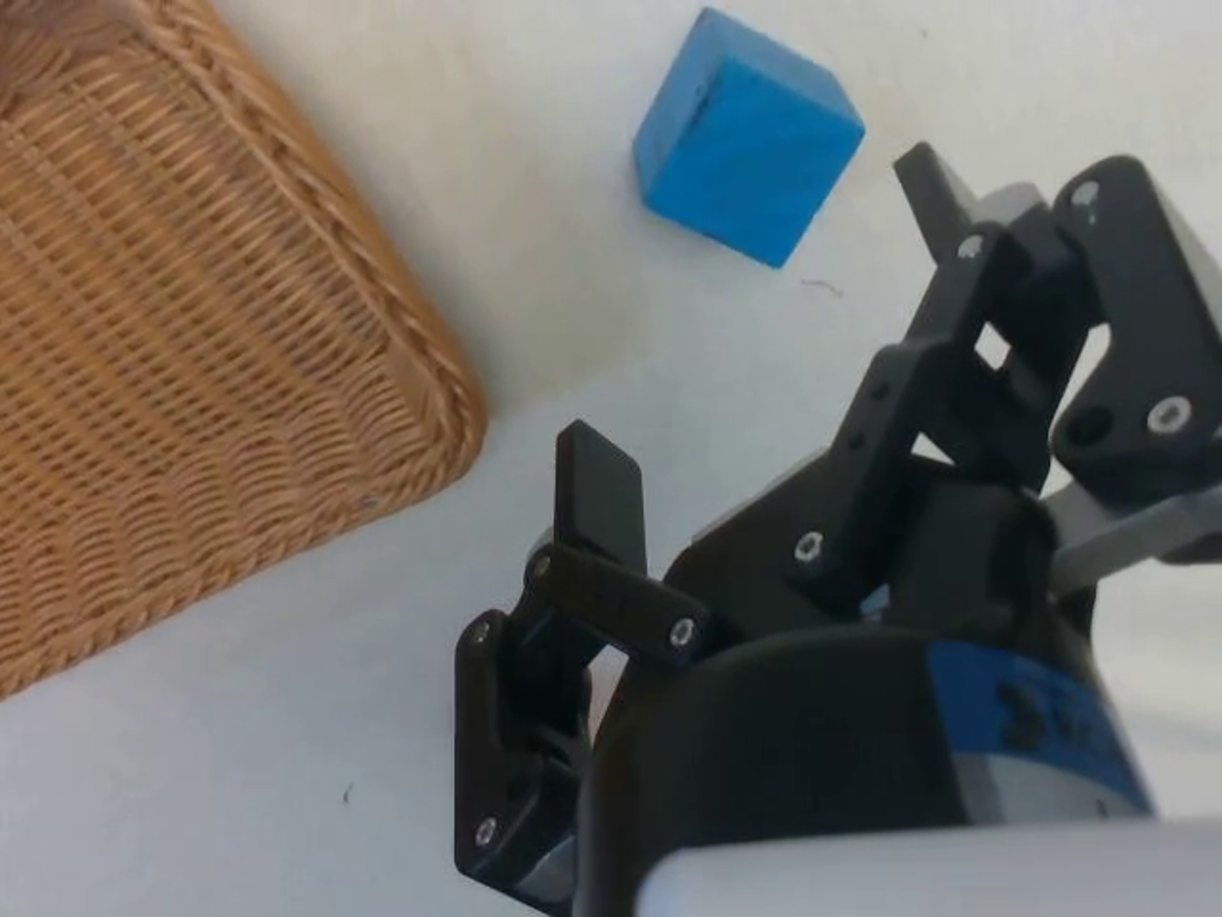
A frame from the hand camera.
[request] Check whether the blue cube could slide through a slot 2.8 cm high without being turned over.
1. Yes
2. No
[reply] 2
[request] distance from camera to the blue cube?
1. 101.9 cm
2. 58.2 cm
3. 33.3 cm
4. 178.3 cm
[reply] 3
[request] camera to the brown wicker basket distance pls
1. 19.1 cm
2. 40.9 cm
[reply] 2
